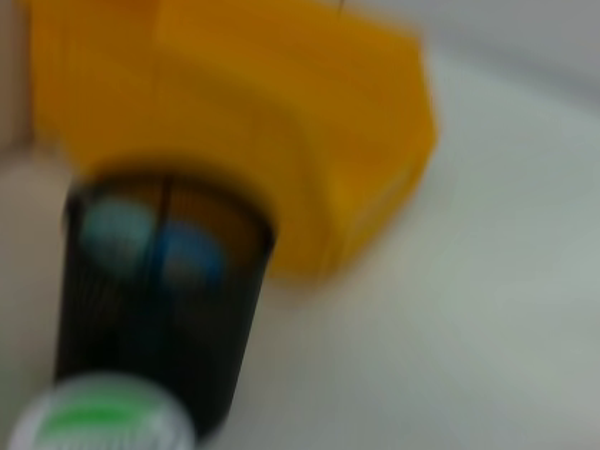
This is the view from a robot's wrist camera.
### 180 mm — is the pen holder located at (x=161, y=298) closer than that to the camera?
Nope

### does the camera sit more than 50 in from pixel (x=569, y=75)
Nope

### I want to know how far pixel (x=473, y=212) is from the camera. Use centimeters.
55.2 cm

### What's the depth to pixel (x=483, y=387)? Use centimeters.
42.8 cm

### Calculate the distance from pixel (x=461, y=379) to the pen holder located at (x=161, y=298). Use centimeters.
17.9 cm

